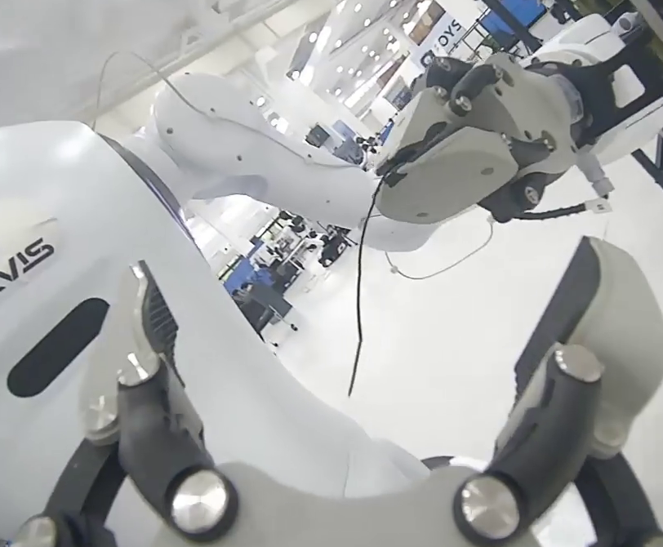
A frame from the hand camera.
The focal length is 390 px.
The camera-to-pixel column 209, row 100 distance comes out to 38 centimetres.
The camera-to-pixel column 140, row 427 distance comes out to 8 centimetres.
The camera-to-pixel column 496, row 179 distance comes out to 16 centimetres.
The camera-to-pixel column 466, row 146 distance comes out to 15 centimetres.
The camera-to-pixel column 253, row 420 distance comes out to 35 centimetres.
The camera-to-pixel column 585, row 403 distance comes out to 7 centimetres.
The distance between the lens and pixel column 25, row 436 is 23 centimetres.
